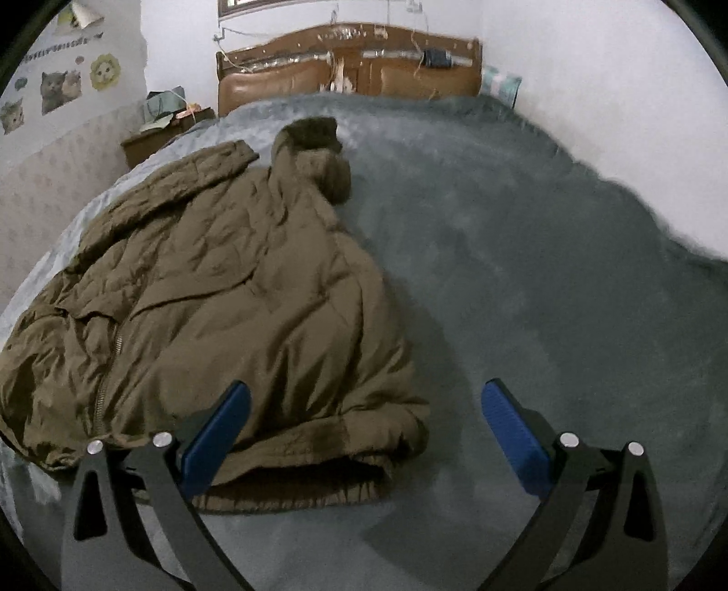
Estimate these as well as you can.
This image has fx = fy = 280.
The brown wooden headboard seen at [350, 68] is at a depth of 52.0 in.
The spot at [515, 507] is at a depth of 5.3 in.
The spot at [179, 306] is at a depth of 9.3 in.
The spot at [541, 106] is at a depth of 32.8 in.
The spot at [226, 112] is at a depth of 57.6 in.
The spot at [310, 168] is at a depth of 15.0 in.
